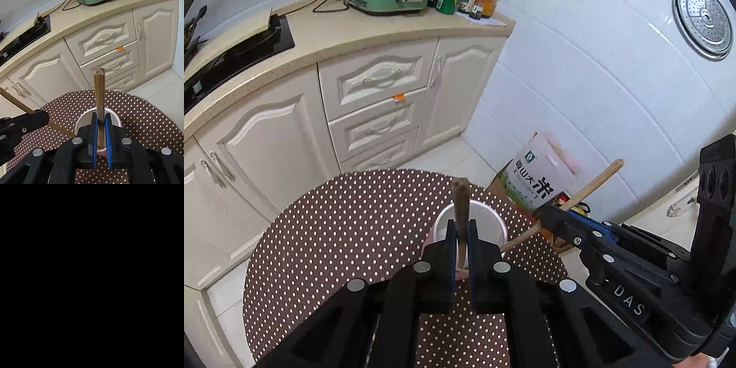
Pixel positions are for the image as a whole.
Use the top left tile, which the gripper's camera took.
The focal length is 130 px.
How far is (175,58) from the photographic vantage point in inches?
37.57

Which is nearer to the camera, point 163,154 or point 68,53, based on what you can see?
point 163,154

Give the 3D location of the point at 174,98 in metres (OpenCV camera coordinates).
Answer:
(0.711, 0.067, 0.937)

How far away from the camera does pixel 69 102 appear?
38.9cm

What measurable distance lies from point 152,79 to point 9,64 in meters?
1.161

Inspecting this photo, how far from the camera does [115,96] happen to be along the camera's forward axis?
1.141ft

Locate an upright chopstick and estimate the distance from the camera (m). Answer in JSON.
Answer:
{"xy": [99, 90], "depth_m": 0.095}

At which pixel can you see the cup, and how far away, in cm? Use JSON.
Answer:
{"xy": [86, 115], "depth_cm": 22.5}

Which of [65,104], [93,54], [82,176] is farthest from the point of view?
[93,54]

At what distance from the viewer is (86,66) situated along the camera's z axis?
0.753 meters

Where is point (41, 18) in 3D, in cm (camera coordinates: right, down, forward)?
(-34.8, -48.9, 70.3)

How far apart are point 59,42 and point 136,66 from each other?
59.1 cm

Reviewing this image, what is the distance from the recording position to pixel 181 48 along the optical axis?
809 millimetres

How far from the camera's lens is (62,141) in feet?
1.052

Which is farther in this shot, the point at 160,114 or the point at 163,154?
the point at 160,114

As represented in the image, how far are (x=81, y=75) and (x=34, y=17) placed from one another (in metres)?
0.531

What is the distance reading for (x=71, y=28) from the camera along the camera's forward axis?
54.3cm

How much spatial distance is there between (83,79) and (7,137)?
2.475ft

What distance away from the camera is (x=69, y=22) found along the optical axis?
1.880 ft
